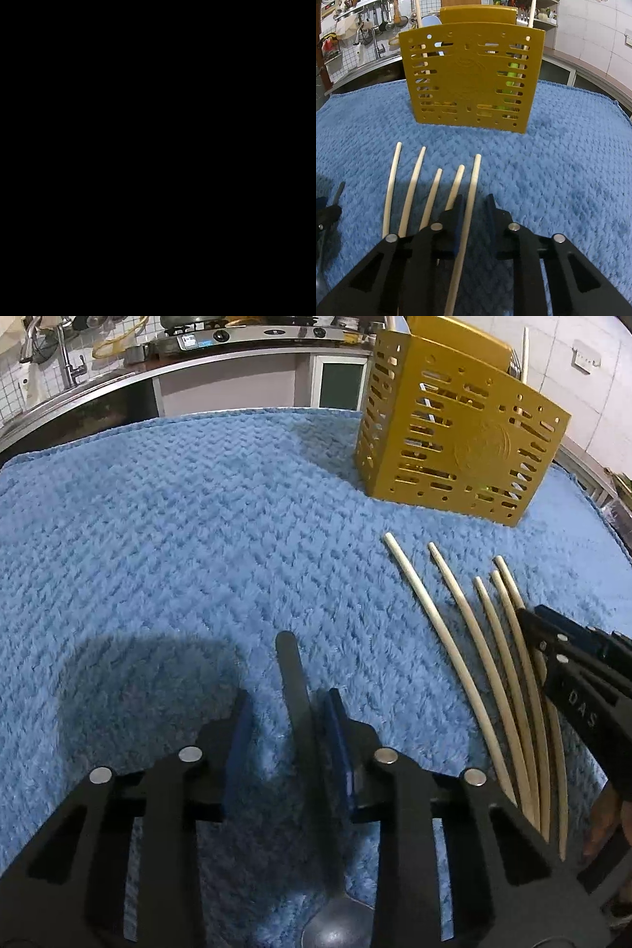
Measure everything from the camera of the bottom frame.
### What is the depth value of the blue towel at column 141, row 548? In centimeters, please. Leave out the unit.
15.9

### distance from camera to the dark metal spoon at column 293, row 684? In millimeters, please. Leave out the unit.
131

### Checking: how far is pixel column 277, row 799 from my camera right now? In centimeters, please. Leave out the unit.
10.6

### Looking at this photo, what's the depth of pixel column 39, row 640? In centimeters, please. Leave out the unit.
12.0

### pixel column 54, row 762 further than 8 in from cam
no

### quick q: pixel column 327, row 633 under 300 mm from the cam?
yes

